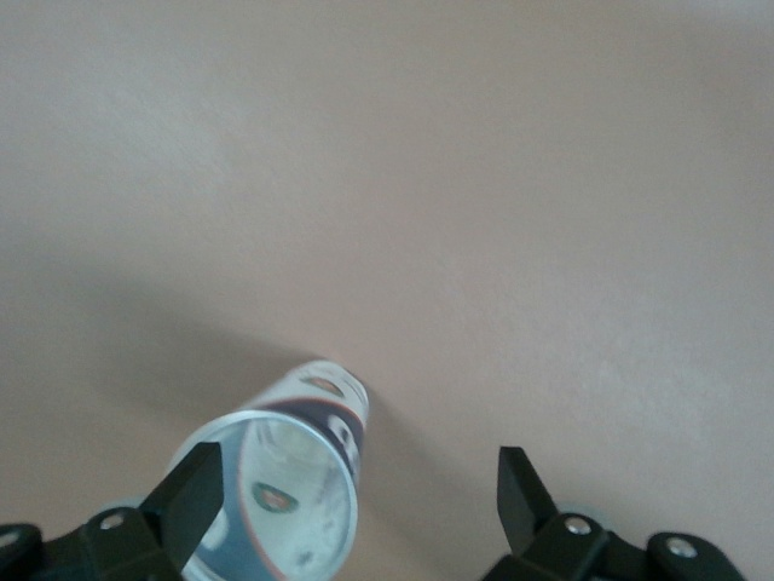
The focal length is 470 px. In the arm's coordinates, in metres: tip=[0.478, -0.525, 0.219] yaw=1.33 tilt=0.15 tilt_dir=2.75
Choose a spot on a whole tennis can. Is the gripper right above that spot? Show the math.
Whole tennis can: at (299, 539)
Going straight down, the gripper lands at: (373, 386)
Gap right in the picture ≈ -0.028 m
Gap up in the picture ≈ -0.037 m
Picture right, in the arm's axes = (cos(yaw), sin(yaw)) = (cos(1.33), sin(1.33)) = (0.238, 0.971)
Picture up, in the arm's axes = (-sin(yaw), cos(yaw)) = (-0.971, 0.238)
Move = gap right * picture right + gap up * picture up = -0.028 * (0.238, 0.971) + (-0.037) * (-0.971, 0.238) = (0.029, -0.036) m
Target = tip + move = (0.478, -0.525) + (0.029, -0.036) = (0.507, -0.561) m
Length of the move = sqrt(0.029^2 + (-0.036)^2) = 0.046 m
Lined up (within 0.02 m)? 0.046 >= 0.02, so no
